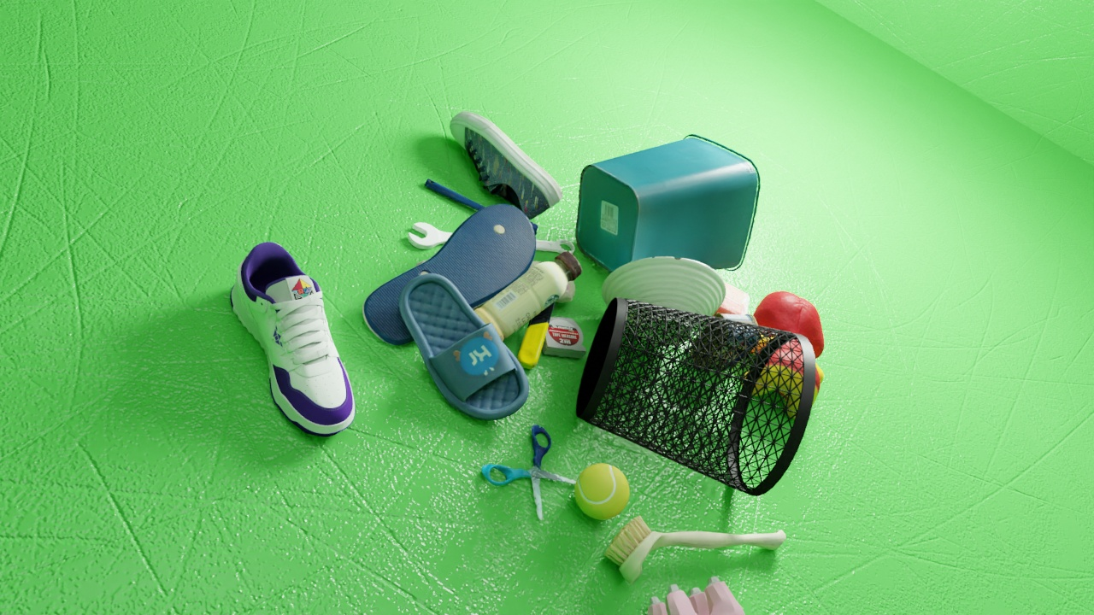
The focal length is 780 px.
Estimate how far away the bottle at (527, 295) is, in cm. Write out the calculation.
Edges: (488, 323), (574, 255)
Real size across the line of sight ≈ 14.8 cm
Size in the image = sqrt((574 - 488)^2 + (323 - 255)^2) = 110 px
Depth = focal length * real size / size in the image = 780 * 14.8 / 110 = 104.9 cm
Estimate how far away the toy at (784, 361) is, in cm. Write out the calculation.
Edges: (790, 292), (790, 415)
Real size across the line of sight ≈ 19.3 cm
Size in the image = 415 - 292 = 123 px
Depth = focal length * real size / size in the image = 780 * 19.3 / 123 = 122.4 cm
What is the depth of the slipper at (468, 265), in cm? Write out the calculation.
Edges: (378, 337), (530, 220)
Real size across the line of sight ≈ 26.3 cm
Size in the image = sqrt((530 - 378)^2 + (337 - 220)^2) = 192 px
Depth = focal length * real size / size in the image = 780 * 26.3 / 192 = 106.8 cm
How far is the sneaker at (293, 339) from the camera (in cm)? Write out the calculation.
Edges: (254, 246), (337, 432)
Real size across the line of sight ≈ 23.1 cm
Size in the image = sqrt((337 - 254)^2 + (432 - 246)^2) = 204 px
Depth = focal length * real size / size in the image = 780 * 23.1 / 204 = 88.3 cm
